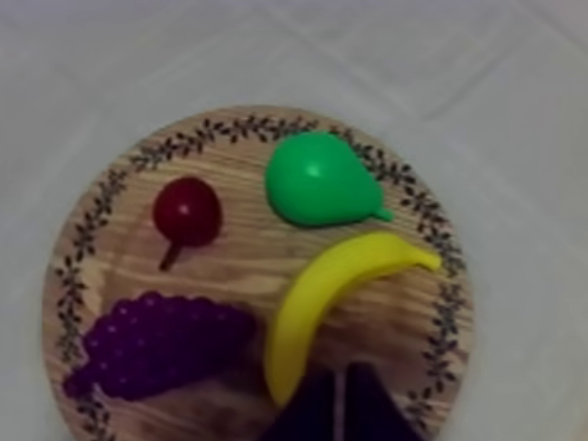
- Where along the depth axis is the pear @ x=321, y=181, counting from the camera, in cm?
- Roughly 36.2 centimeters
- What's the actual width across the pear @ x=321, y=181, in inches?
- Roughly 2.8 inches
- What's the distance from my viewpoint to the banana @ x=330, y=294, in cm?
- Roughly 36.1 centimeters
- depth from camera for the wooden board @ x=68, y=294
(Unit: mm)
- Roughly 368 millimeters
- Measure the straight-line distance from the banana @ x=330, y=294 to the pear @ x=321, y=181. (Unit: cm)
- Roughly 7.3 centimeters
